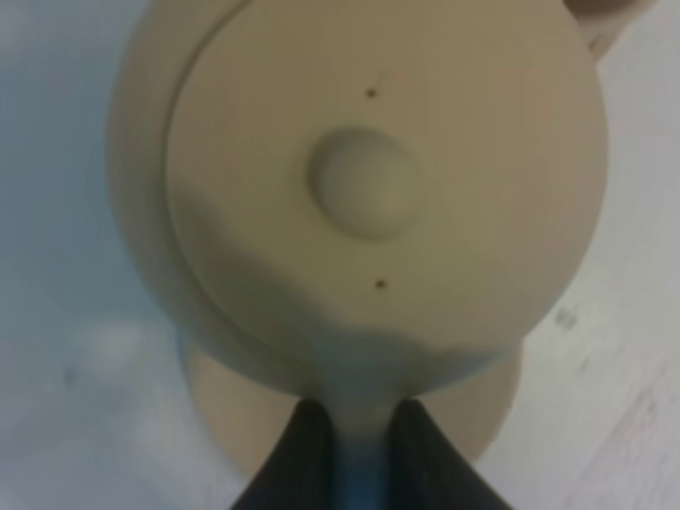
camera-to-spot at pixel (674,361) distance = 233 millimetres.
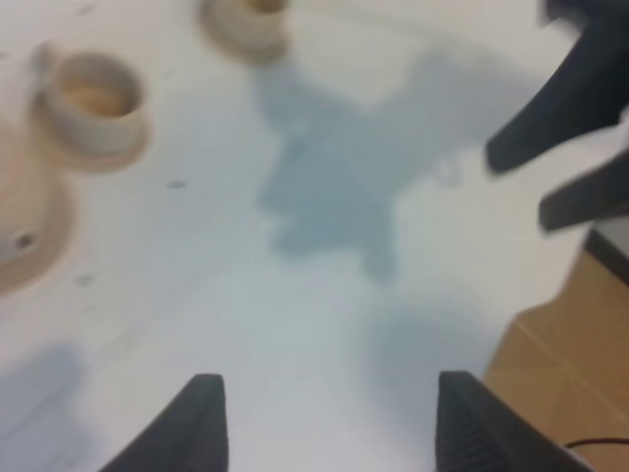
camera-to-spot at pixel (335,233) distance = 416 millimetres.
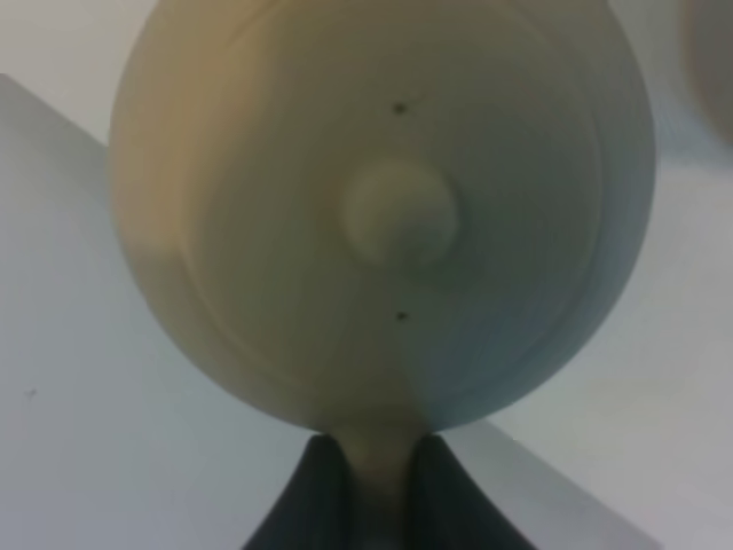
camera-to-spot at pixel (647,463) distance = 307 millimetres.
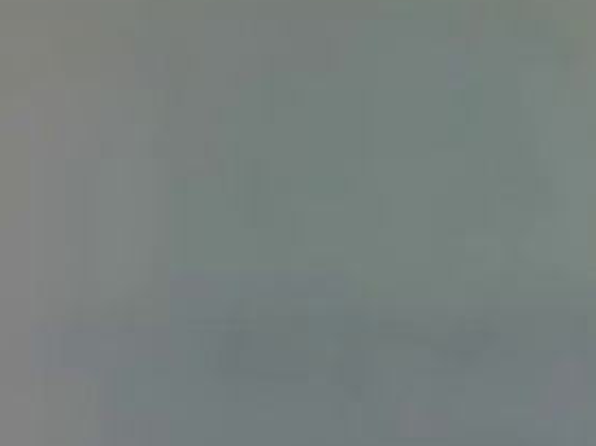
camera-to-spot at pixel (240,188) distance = 454 millimetres.
